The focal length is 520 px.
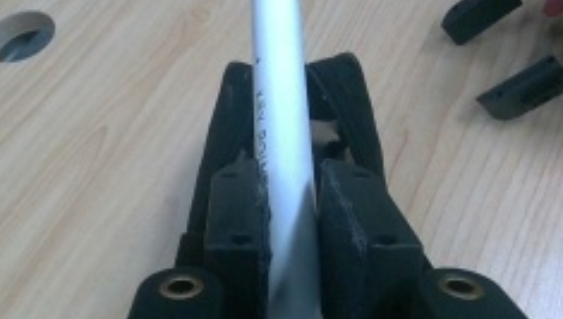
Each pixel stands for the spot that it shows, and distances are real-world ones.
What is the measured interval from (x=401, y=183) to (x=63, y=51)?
0.750 ft

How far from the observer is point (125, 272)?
24.5 cm

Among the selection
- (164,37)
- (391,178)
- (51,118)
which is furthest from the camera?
(164,37)

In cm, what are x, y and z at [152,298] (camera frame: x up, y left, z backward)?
(-1.9, 1.8, -6.9)

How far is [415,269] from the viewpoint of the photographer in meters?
0.076

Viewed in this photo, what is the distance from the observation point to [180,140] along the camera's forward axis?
0.950ft

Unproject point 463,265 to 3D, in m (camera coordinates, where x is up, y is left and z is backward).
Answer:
(-0.049, -0.083, -0.243)

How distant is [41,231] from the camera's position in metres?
0.259

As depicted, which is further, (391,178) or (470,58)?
(470,58)

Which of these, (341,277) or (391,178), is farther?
(391,178)

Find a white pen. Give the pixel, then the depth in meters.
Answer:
(281, 130), 0.104 meters

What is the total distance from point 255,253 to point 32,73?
0.302 metres

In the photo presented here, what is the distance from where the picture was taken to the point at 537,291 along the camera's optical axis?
236 mm

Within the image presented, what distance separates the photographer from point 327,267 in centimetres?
9.1

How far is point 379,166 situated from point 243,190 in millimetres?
119

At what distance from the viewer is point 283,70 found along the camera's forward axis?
0.113 m

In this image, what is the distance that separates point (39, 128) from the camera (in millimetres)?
297
